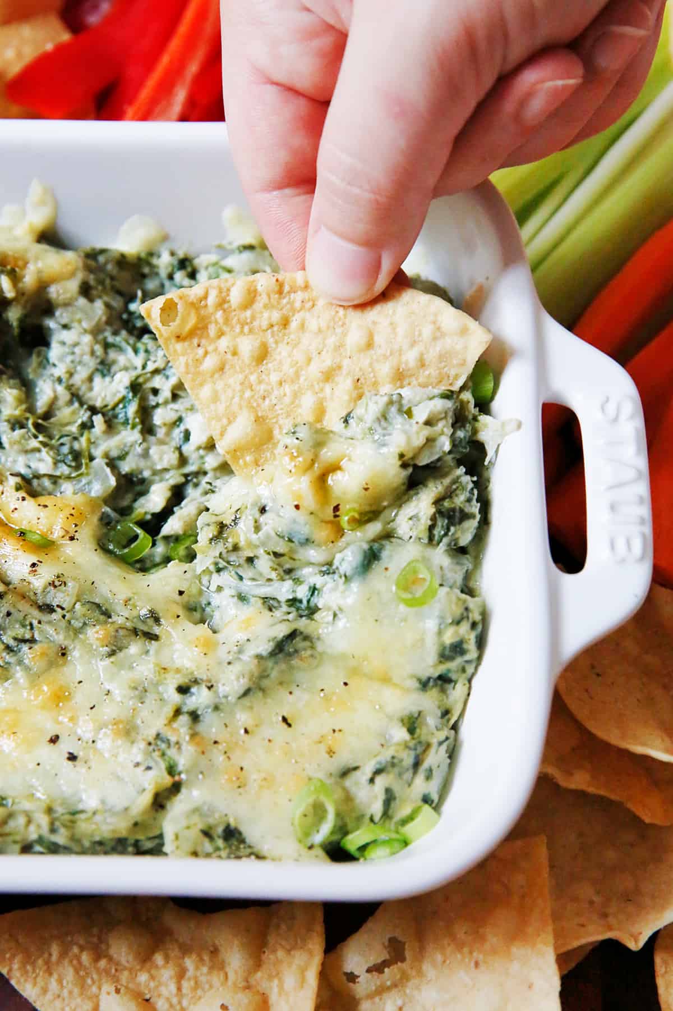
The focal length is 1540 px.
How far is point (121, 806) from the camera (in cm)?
29.9
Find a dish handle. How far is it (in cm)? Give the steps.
Position in the image: (605, 492)
Endpoints: (587, 344), (605, 632)
Apparent size = √((605 − 587)² + (632 − 344)²) = 289 px
Physical size ≈ 5.9 cm
Depth = focal length × physical size / apparent size = 1540 × 5.9 / 289 = 31.4 cm
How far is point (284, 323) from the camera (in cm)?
33.7
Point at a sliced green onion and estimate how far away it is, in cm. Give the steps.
Position in the image: (313, 813)
Endpoints: (309, 847), (318, 780)
Apparent size = √((318 − 309)² + (847 − 780)²) = 68 px
Physical size ≈ 1.3 cm
Depth = focal length × physical size / apparent size = 1540 × 1.3 / 68 = 29.4 cm
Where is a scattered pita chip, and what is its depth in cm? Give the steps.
Position in the image: (301, 355)
Endpoints: (171, 361), (489, 340)
Apparent size = √((489 − 171)² + (361 − 340)²) = 319 px
Physical size ≈ 7.0 cm
Depth = focal length × physical size / apparent size = 1540 × 7.0 / 319 = 33.8 cm
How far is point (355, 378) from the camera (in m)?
0.334
